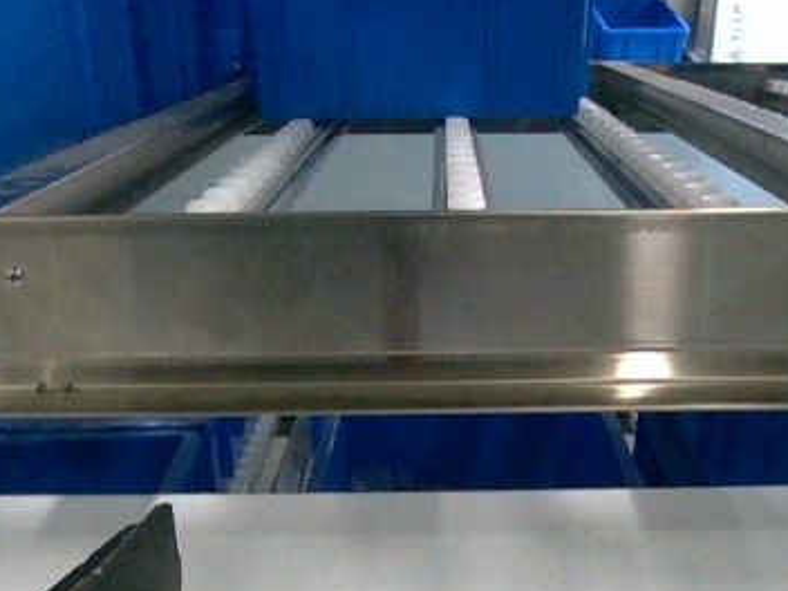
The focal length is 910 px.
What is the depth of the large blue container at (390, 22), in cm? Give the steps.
Real size: about 31.7 cm
Endpoints: (249, 22), (585, 22)
Size in pixels = 585 - 249 = 336 px
Depth = focal length * real size / size in pixels = 910 * 31.7 / 336 = 85.9 cm
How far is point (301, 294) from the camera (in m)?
0.404
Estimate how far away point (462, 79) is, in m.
0.876
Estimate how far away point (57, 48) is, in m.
0.639
